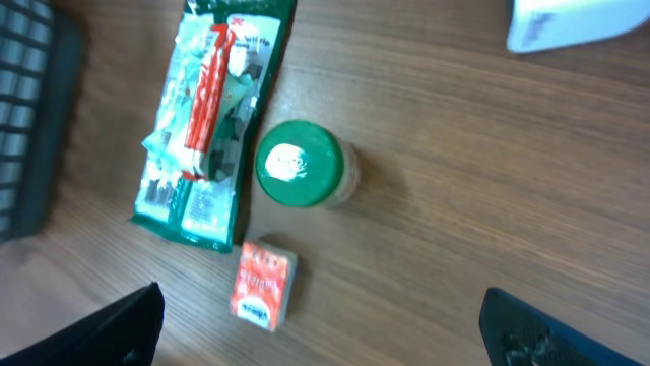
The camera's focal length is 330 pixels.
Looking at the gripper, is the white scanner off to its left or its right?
Right
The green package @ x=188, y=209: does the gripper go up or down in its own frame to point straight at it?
Down
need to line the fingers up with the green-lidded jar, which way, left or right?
Left
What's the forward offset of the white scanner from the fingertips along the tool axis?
About 7.4 inches
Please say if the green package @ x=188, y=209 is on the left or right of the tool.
Left
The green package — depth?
About 14.1 inches
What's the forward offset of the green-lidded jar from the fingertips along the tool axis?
About 5.9 inches
